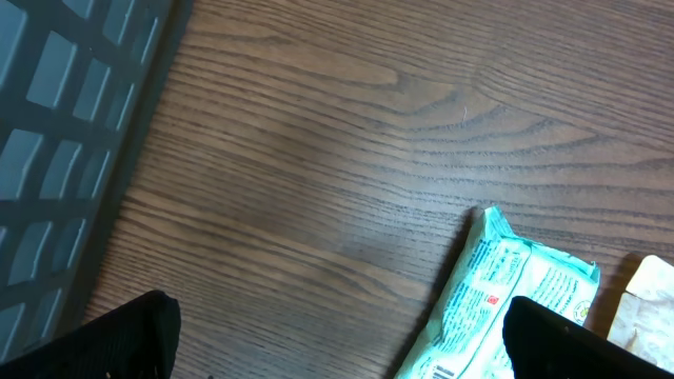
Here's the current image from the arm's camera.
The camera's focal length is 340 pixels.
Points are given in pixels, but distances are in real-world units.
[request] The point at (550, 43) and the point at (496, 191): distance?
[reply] 10.3 cm
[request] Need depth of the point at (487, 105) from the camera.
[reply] 21.7 cm
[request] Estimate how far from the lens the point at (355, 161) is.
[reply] 21.6 cm
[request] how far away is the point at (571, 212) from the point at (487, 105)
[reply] 8.5 cm
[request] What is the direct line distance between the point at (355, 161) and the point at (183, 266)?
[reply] 12.6 cm
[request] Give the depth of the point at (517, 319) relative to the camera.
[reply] 8.9 cm
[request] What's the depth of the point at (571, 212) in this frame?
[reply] 21.2 cm
